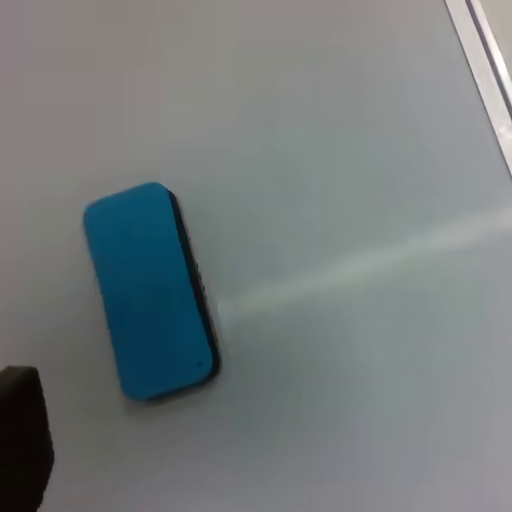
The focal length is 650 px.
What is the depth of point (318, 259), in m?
0.36
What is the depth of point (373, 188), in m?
0.37
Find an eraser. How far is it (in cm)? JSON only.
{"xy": [151, 290], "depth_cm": 36.8}
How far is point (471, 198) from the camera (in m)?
0.35
